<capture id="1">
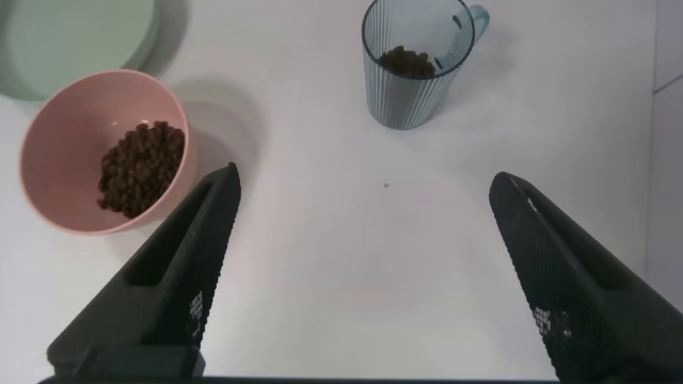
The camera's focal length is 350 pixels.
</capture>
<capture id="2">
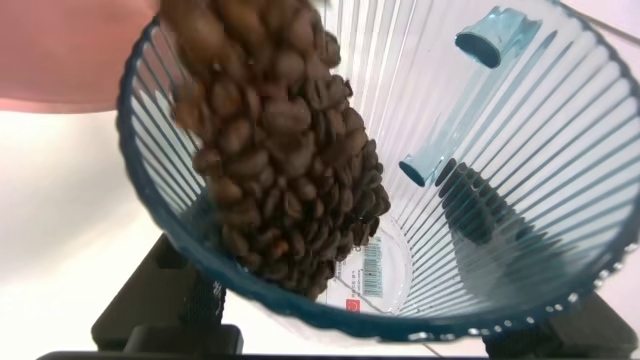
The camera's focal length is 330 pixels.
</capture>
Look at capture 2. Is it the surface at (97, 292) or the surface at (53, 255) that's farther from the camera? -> The surface at (97, 292).
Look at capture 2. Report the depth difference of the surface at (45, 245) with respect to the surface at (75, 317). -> About -4.3 centimeters.
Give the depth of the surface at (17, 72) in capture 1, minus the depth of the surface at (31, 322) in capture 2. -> 15.5 centimeters.
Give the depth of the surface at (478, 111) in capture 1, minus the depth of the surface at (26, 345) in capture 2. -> 12.7 centimeters.
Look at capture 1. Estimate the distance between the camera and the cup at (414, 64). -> About 33.5 centimeters.
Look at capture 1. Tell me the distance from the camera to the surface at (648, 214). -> About 32.8 centimeters.
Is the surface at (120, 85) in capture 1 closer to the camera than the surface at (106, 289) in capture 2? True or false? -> False.
